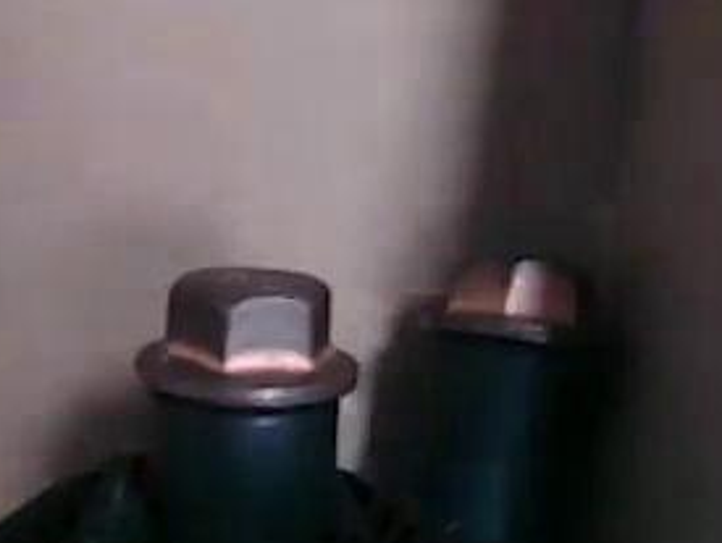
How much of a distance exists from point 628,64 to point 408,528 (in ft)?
0.23

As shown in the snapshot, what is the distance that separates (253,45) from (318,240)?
0.03m

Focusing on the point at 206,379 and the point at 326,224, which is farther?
the point at 326,224

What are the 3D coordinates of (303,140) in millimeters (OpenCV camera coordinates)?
(-7, -17, 152)

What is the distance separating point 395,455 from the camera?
0.466 feet

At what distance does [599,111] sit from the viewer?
0.15m

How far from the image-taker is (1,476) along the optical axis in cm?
14.3

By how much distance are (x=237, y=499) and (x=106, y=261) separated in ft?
0.15

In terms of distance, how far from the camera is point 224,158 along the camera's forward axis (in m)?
0.15

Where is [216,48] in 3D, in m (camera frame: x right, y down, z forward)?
(-0.019, -0.029, 0.155)

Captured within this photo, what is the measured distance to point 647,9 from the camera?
0.16 meters

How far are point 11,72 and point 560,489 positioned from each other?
8.8cm

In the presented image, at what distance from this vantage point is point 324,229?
149 mm

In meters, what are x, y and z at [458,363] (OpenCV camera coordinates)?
(0.011, 0.011, 0.137)

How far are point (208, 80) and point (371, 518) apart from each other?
6.3cm

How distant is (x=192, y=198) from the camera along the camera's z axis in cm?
15.1

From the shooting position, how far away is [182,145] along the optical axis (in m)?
0.15

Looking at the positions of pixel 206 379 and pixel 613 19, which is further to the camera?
pixel 613 19

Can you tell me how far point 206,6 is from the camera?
0.513 ft

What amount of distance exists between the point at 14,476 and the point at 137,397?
0.02 metres
